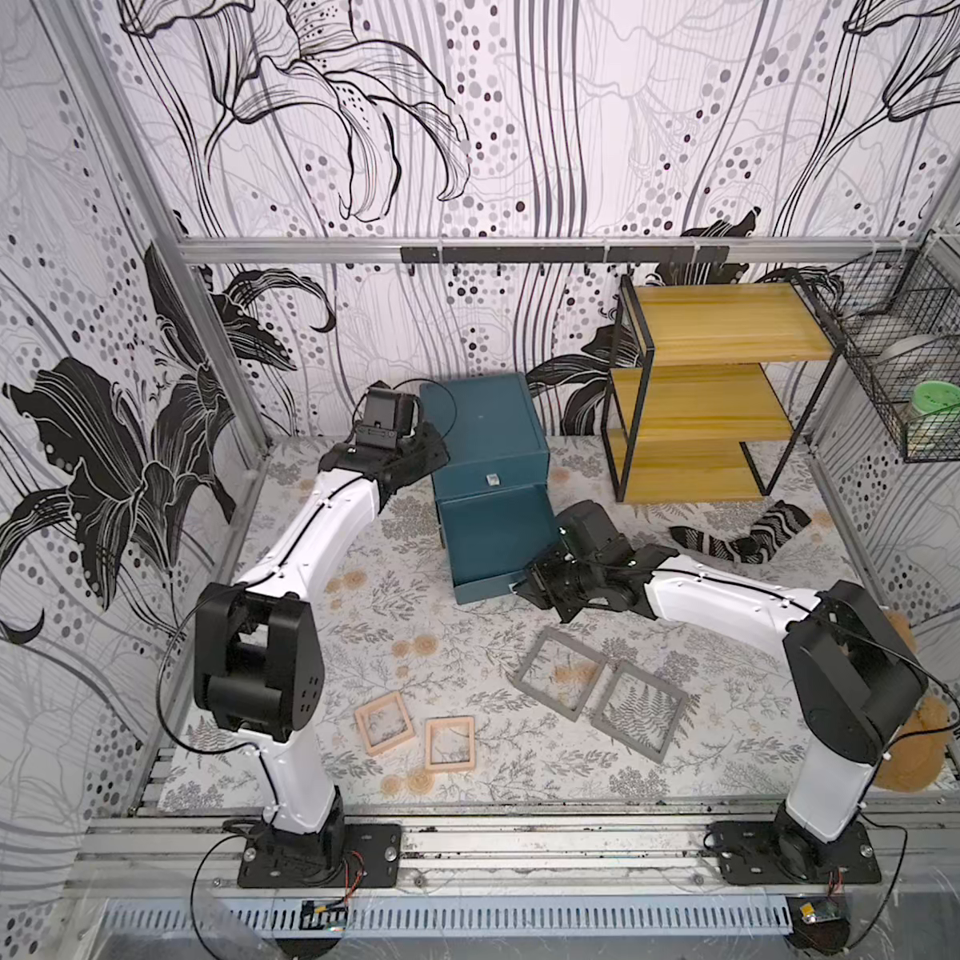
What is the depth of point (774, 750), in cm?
83.6
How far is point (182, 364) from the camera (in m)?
0.986
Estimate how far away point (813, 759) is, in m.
0.578
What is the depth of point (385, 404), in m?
0.691
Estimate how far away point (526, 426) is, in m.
0.958
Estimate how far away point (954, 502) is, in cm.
90.1
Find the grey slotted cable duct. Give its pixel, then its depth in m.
(739, 914), 0.712 m
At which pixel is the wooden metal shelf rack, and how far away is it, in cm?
(712, 390), 108.1 cm
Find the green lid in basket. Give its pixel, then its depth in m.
(928, 397), 0.809 m
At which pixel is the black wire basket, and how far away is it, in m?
(942, 365), 0.910 m
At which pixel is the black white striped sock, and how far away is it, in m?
(784, 518), 1.075 m
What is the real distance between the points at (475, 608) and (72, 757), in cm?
57.6
